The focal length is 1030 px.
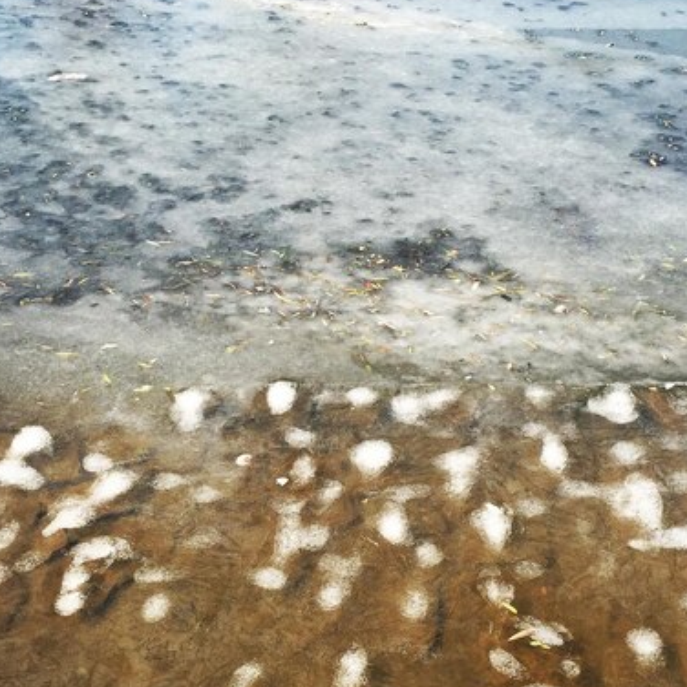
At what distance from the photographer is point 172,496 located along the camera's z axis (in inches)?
119

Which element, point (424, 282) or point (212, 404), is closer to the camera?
point (212, 404)

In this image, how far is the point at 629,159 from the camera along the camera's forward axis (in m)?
5.09

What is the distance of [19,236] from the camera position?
436 centimetres

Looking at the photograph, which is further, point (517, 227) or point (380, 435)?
point (517, 227)

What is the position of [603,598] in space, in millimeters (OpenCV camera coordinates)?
(694, 679, 2690)

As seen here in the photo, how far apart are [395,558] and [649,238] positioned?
2.24 metres

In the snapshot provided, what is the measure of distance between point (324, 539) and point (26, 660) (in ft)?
2.73

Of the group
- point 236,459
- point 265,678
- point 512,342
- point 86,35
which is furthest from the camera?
point 86,35

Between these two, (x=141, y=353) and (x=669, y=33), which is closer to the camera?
(x=141, y=353)

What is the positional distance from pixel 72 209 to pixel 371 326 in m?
1.57

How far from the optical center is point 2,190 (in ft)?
15.4

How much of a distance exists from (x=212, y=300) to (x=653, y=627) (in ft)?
6.82

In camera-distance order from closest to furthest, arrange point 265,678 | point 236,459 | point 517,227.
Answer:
1. point 265,678
2. point 236,459
3. point 517,227

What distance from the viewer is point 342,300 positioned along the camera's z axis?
156 inches

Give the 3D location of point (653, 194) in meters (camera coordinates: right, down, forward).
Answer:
(1.44, -0.69, 4.77)

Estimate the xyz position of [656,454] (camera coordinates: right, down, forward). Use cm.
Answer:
(99, 35, 319)

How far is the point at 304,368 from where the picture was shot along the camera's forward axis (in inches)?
141

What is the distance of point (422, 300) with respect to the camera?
3.97 metres

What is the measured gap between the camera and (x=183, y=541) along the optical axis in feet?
9.41

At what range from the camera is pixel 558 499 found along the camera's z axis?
301 centimetres

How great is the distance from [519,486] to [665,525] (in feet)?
1.43

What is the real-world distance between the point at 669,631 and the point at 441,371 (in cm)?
127
